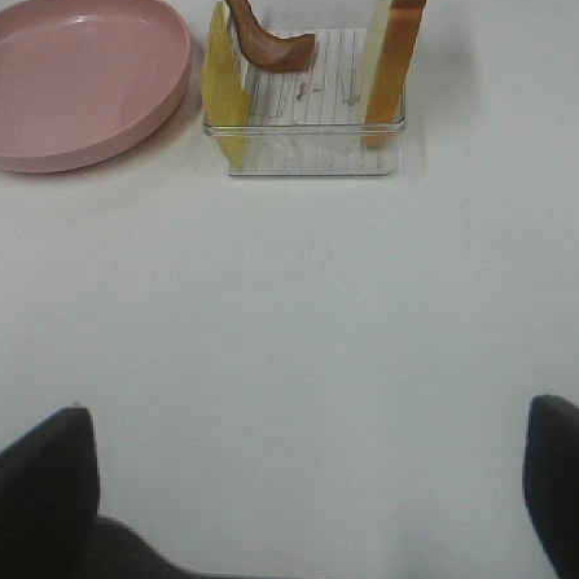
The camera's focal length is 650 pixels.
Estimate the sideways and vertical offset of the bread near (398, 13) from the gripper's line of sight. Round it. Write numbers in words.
Right by six centimetres, up by eight centimetres
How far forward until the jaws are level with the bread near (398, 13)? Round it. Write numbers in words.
Thirty centimetres
